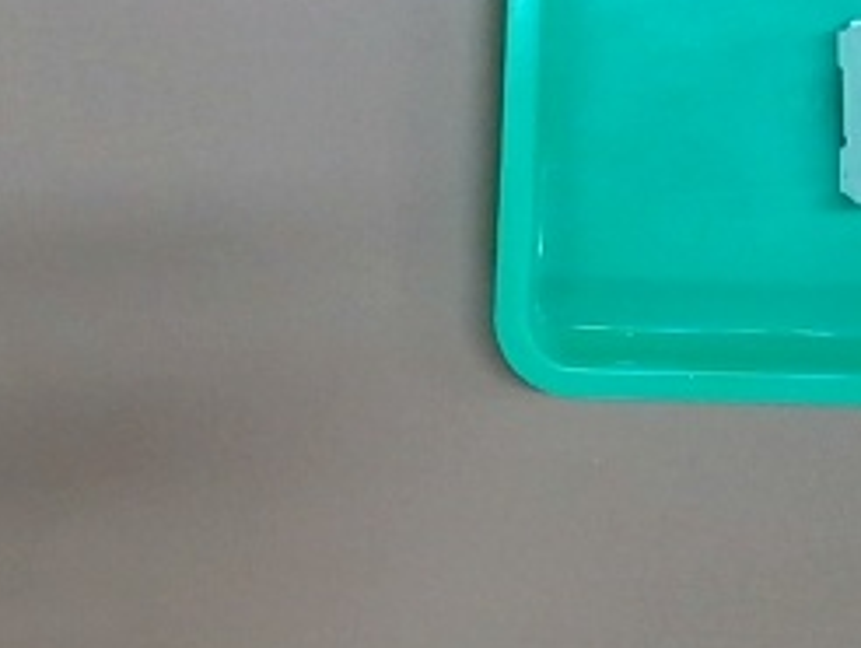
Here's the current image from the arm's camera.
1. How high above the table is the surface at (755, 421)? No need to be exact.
0.00 metres
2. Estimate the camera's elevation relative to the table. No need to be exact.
0.61 metres
